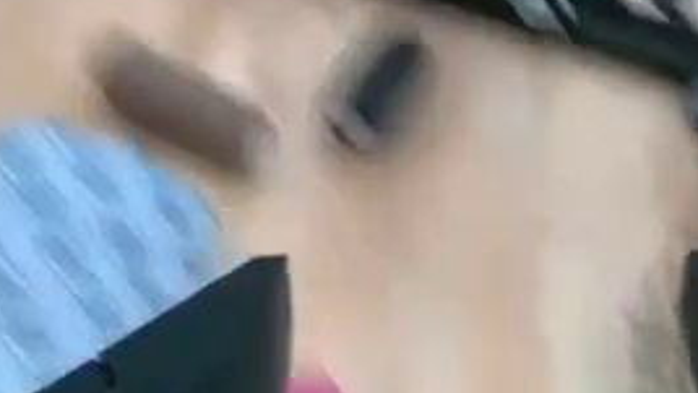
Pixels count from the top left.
1. Compare the depth of the spot at pixel 165,87 and the spot at pixel 58,321. Which is farther? Use a full sentence.
Of the spot at pixel 165,87 and the spot at pixel 58,321, the one with the larger depth is the spot at pixel 165,87.
2. Check if the spot at pixel 535,1 is closer to camera than the spot at pixel 126,318.
no
3. Does the gap between the lens and the spot at pixel 444,225 exceed 91 centimeters?
no
4. Looking at this photo, what's the depth of the spot at pixel 600,342? I need it in centimetres. Use a full sentence.
Looking through the camera, the spot at pixel 600,342 is about 47.7 centimeters away.
